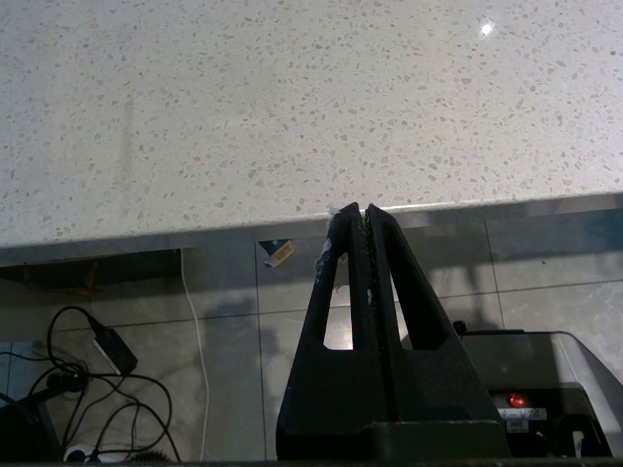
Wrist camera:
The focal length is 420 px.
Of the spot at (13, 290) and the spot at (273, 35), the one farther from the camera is the spot at (13, 290).
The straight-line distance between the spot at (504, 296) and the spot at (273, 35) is 38.1 inches.
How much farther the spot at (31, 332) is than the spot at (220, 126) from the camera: 30.6 inches.
